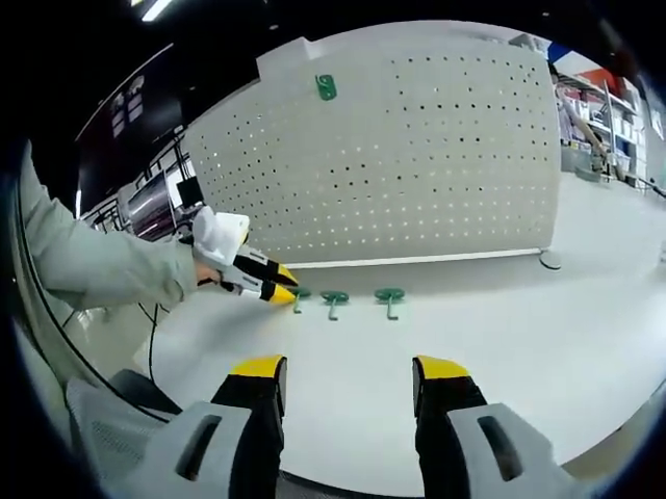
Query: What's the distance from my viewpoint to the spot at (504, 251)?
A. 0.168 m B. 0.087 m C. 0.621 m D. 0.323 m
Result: D.
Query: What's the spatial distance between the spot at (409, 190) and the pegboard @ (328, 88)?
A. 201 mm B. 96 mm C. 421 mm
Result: A.
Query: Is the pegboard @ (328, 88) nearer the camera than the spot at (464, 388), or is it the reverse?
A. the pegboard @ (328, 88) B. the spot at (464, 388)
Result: B.
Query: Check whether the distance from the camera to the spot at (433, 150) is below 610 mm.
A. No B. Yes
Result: B.
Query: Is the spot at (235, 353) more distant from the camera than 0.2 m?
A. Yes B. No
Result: A.
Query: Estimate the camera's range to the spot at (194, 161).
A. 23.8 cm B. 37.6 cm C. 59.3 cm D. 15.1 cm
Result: B.
